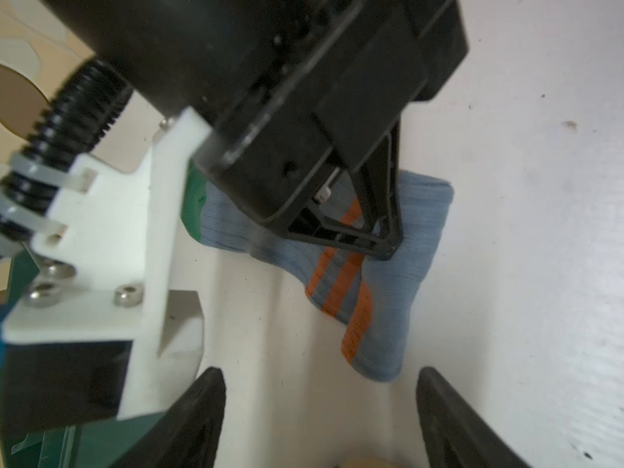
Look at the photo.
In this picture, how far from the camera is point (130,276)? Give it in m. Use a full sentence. Looking through the camera, point (130,276) is about 0.078 m away.
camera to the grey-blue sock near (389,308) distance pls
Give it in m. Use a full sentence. The z-distance from the camera to the grey-blue sock near (389,308) is 0.132 m.
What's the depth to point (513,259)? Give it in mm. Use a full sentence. From where the picture was taken, point (513,259) is about 124 mm away.
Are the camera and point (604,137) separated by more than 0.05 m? Yep
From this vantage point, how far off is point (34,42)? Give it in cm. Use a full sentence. The distance from the camera to point (34,42) is 44.4 cm.
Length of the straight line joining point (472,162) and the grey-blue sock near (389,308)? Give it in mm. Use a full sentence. Measured point to point, point (472,162) and the grey-blue sock near (389,308) are 85 mm apart.
